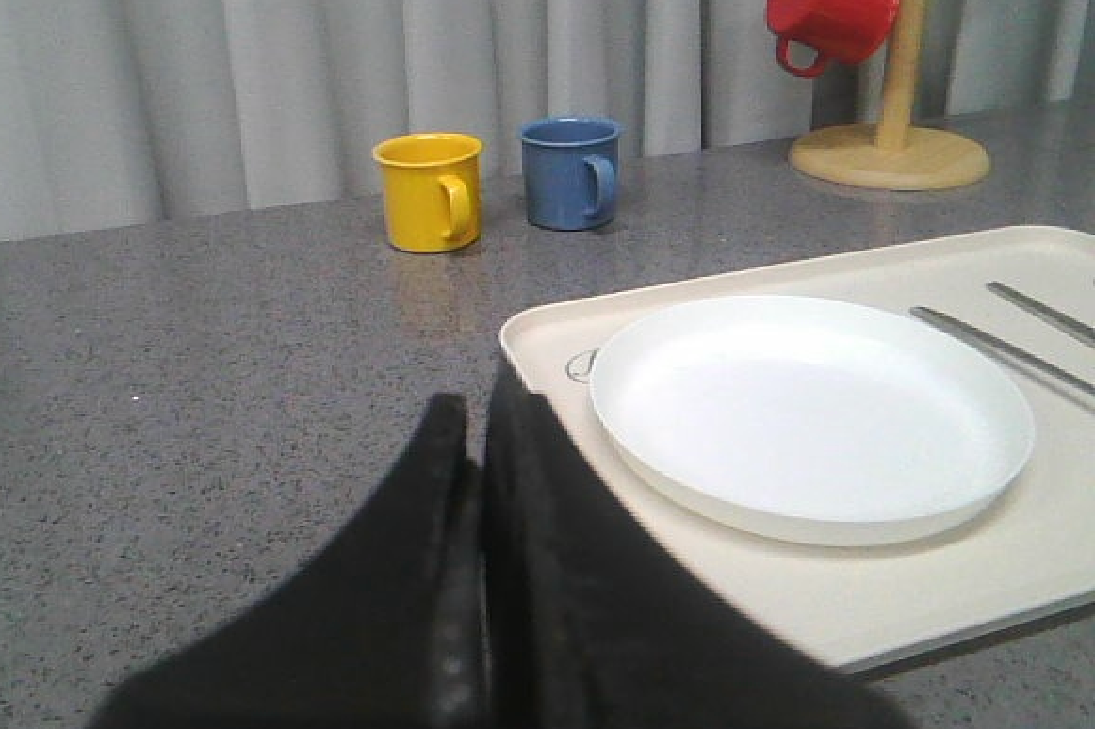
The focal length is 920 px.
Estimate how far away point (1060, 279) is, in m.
0.543
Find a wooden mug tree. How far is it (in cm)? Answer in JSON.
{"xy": [888, 153], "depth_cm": 76.0}
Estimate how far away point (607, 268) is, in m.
0.603
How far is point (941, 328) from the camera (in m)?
0.497
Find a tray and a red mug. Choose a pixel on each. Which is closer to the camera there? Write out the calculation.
Tray: pixel (862, 609), depth ≈ 31.5 cm
Red mug: pixel (833, 2), depth ≈ 67.5 cm
Depths: 31.5 < 67.5
Closer to the camera: tray
